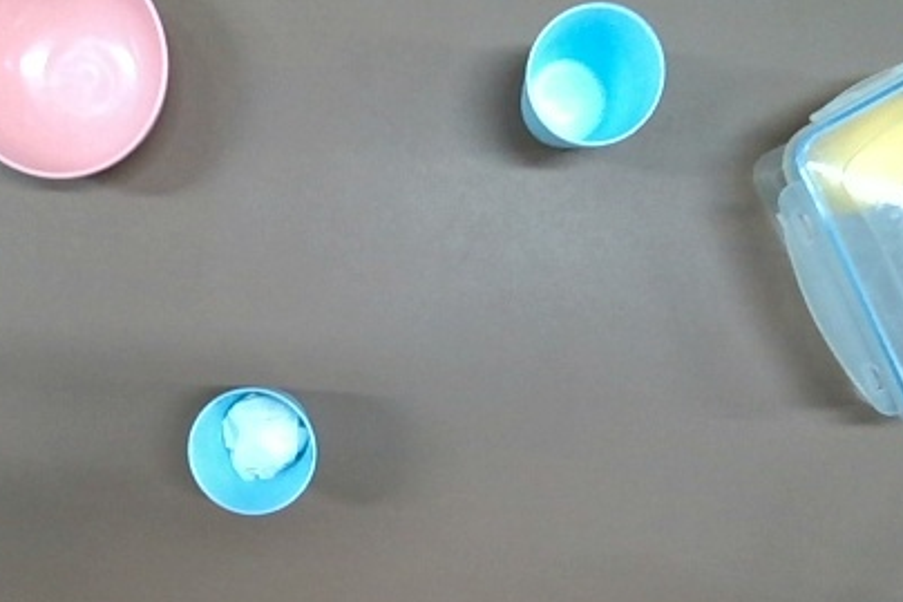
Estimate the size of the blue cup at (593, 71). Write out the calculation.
Actual size ≈ 8.2 cm
Endpoints: (593, 3), (593, 146)
Apparent size = 146 − 3 = 143 px
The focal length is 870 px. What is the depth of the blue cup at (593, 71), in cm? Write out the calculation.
Distance from the camera = focal length × actual size ÷ apparent size = 870 × 8.2 ÷ 143 = 49.9 cm
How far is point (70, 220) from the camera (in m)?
0.573
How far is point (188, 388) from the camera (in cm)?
59.1
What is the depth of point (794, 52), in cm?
54.8
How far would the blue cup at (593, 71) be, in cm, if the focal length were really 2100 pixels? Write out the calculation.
Distance from the camera = focal length × actual size ÷ apparent size = 2100 × 8.2 ÷ 143 = 120.4 cm
